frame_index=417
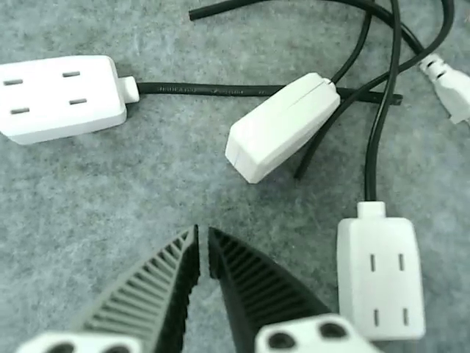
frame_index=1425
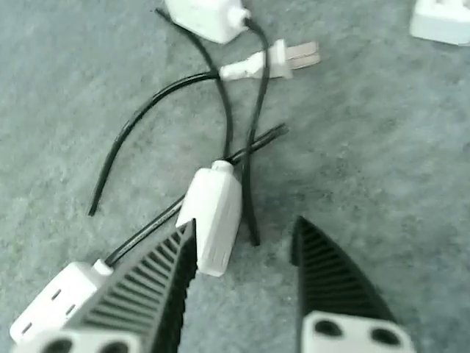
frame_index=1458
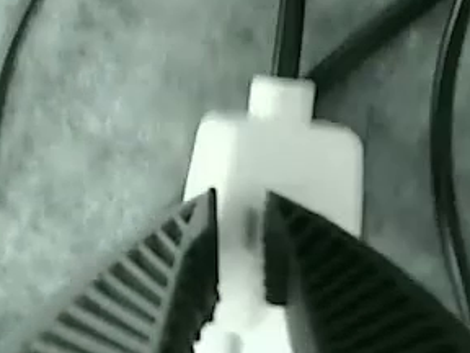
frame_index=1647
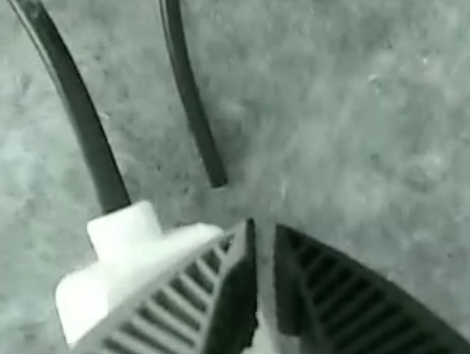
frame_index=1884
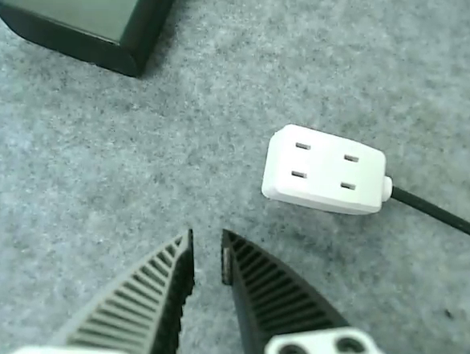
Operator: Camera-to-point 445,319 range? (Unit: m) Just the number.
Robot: 0.161
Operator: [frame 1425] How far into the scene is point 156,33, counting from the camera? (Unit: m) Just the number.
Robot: 0.223
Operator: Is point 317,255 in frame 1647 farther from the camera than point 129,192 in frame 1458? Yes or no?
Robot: no
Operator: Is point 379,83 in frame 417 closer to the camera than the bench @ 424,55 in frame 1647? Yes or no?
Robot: no
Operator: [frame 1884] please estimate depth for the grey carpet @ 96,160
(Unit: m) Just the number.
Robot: 0.165
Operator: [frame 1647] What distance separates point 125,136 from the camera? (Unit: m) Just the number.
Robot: 0.143
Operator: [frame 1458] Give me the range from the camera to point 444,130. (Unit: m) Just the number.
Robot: 0.134
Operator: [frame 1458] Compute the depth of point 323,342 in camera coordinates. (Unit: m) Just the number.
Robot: 0.095
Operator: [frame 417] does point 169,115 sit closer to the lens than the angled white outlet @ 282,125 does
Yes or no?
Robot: no
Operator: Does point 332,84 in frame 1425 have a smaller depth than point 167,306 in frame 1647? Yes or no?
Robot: no
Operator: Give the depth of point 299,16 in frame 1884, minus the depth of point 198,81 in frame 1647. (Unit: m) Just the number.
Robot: 0.049
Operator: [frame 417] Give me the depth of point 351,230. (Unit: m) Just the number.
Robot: 0.141
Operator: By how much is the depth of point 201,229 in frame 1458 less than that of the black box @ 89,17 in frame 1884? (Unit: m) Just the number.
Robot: 0.036
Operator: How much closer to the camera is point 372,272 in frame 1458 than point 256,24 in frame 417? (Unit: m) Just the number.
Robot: 0.064
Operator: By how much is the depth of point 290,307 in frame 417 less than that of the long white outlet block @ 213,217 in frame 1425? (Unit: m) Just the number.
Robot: 0.077
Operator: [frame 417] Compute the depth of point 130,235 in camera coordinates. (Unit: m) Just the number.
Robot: 0.151
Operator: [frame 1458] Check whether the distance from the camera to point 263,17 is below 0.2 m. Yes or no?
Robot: yes
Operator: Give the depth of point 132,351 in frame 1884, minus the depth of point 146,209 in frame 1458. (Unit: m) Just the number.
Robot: -0.083
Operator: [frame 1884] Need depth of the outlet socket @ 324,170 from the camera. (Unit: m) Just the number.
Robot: 0.149
